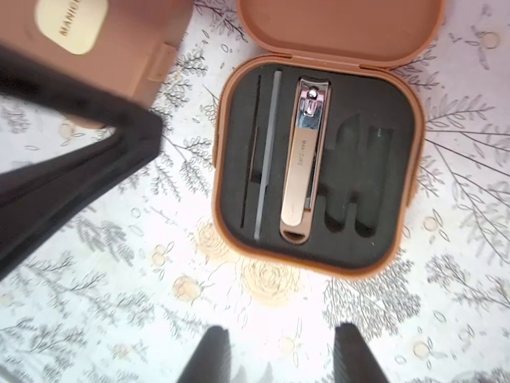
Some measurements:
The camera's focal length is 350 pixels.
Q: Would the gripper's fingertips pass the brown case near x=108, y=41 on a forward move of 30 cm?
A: yes
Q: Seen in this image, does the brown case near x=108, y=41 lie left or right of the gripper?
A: left
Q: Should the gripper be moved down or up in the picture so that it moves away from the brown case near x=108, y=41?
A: down
